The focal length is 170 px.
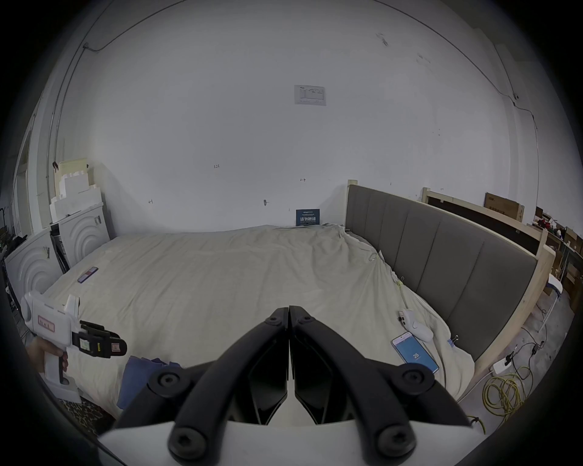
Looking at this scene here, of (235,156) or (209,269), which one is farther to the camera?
(235,156)

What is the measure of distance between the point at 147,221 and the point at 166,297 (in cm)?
108.9

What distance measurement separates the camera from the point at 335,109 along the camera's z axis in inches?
40.14

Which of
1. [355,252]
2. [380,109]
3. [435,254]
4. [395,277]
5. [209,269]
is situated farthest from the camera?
[380,109]

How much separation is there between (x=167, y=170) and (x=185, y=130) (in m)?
0.339

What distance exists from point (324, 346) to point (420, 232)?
23.00 inches

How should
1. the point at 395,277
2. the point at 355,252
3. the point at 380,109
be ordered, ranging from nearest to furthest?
the point at 395,277, the point at 355,252, the point at 380,109

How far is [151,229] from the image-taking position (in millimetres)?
1185

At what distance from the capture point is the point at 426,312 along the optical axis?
37.2cm

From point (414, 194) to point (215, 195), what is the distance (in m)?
1.685

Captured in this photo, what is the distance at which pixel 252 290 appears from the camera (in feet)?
1.878

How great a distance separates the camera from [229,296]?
0.542 metres

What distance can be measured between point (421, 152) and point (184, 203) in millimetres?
2071

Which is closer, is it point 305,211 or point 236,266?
point 236,266

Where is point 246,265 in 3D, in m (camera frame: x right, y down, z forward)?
(-0.198, 0.141, 0.724)

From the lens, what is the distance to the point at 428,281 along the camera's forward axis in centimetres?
41.9

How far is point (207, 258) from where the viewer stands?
777 mm

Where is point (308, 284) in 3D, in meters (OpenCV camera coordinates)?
(0.057, 0.182, 0.595)

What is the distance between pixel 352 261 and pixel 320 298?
26.8 centimetres

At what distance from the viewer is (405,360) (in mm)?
284

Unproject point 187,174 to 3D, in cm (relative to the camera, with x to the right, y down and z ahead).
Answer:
(-77.4, -43.7, 108.1)

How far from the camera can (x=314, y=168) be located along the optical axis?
3.829 ft

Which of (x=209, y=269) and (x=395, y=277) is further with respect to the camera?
(x=209, y=269)
